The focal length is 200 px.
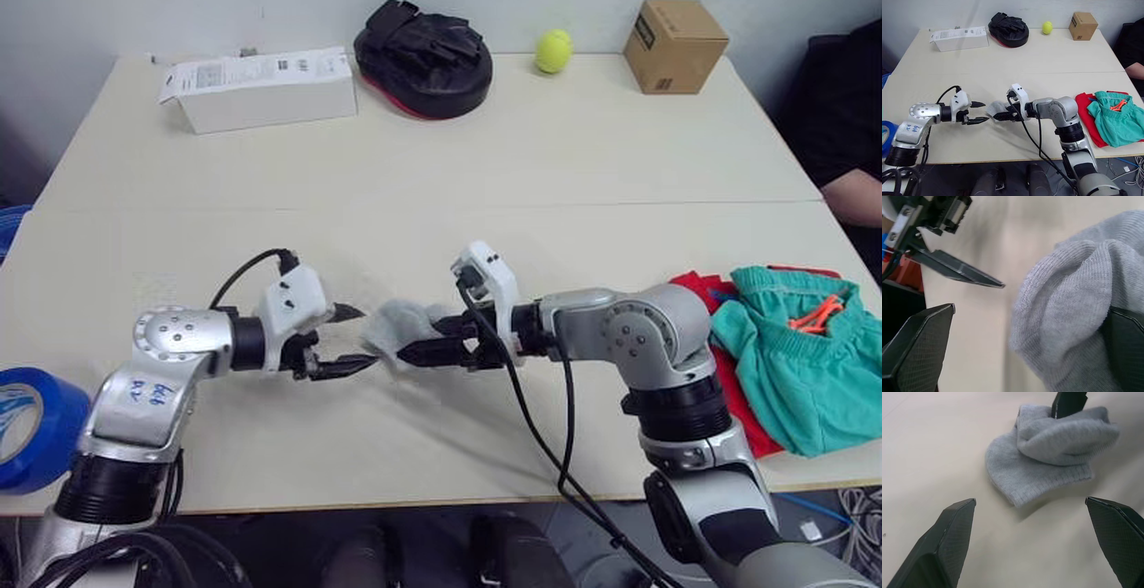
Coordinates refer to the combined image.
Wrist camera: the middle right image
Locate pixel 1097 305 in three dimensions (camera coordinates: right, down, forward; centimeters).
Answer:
(3.4, 0.5, 8.1)

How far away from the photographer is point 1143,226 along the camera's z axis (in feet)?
0.32

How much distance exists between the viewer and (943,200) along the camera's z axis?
0.483 ft

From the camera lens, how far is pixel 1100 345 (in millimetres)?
88

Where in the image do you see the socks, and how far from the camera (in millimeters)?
(1091,301), 82 millimeters

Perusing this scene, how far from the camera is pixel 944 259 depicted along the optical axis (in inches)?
5.57

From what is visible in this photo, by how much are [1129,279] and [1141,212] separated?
1.64 inches

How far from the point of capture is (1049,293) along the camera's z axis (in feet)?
0.31

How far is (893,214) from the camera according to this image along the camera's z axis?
13.7cm

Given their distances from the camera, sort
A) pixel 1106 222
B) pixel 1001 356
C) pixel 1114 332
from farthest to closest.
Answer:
1. pixel 1001 356
2. pixel 1106 222
3. pixel 1114 332

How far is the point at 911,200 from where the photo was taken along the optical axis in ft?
0.41

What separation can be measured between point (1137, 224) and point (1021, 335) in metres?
0.08

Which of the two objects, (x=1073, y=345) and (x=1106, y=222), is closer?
(x=1073, y=345)

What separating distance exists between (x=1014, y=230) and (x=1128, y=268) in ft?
0.52

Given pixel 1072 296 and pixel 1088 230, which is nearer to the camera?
pixel 1072 296

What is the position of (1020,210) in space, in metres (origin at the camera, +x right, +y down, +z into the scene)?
(0.009, -0.097, 0.228)

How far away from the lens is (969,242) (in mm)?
271

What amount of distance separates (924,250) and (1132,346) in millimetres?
137
